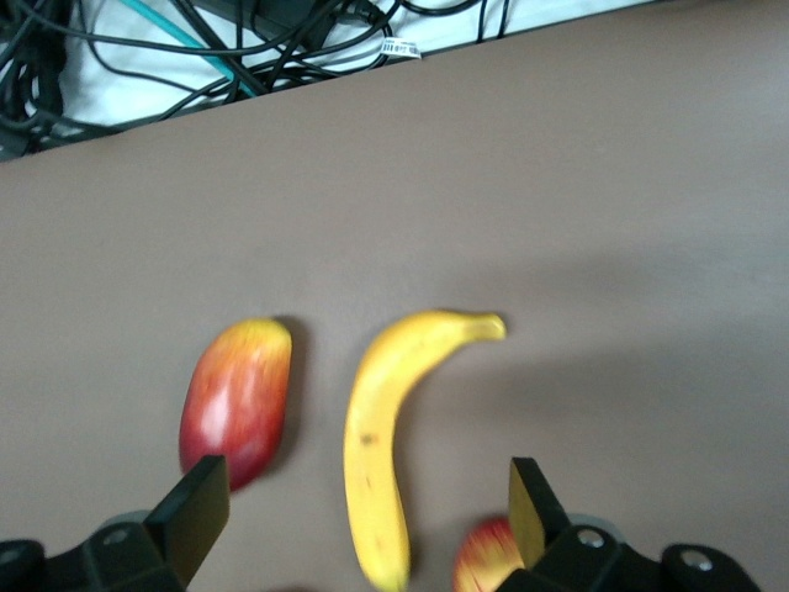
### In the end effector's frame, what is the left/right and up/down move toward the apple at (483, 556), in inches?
To line the gripper up with the apple at (483, 556) in its own frame, it should move 2.3 inches to the right and 3.7 inches down.

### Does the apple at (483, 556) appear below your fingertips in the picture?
Yes.

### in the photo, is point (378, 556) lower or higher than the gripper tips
Point (378, 556) is lower in the photo.

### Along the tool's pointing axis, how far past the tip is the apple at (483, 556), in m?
Counting only the direction the gripper points, the apple at (483, 556) is ahead of the jaw tips by 0.102 metres.

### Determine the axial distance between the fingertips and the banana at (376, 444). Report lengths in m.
Looking down the gripper's axis, the fingertips are behind the banana at (376, 444) by 0.126 metres.

